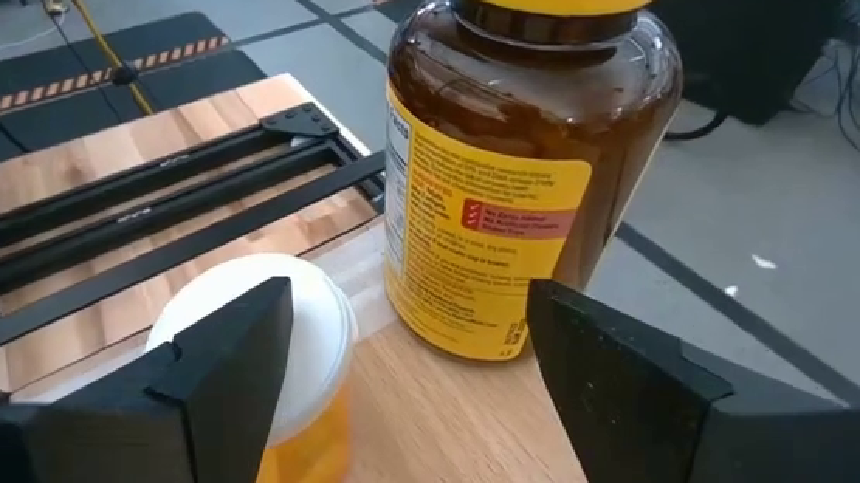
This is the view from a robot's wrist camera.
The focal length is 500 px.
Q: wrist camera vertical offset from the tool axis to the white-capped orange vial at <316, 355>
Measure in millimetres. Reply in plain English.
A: In the tool frame, the up-or-down offset from the tool line to the white-capped orange vial at <316, 355> is 8 millimetres down.
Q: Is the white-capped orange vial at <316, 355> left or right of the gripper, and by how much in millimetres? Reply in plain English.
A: The TCP must translate sideways to align with the white-capped orange vial at <316, 355>, by 21 millimetres left.
